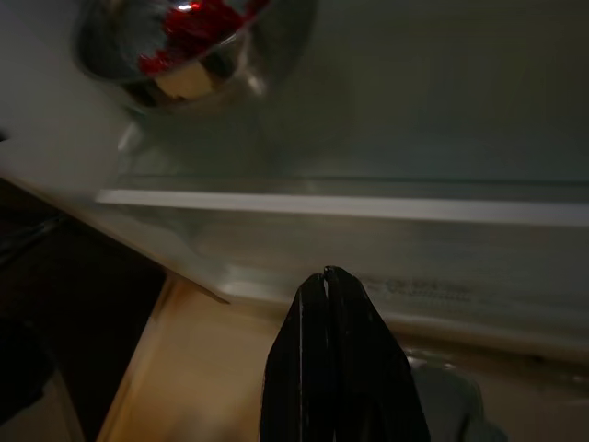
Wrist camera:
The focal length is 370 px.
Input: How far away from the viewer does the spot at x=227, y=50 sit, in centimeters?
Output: approximately 20.6 centimeters
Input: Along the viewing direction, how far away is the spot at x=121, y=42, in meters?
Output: approximately 0.290 meters
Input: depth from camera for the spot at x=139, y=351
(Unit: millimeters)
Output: approximately 597 millimeters
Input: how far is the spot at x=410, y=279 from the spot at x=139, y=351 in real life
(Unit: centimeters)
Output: approximately 46.9 centimeters
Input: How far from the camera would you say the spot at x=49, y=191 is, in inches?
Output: approximately 11.3 inches
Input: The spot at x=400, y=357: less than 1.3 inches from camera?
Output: no
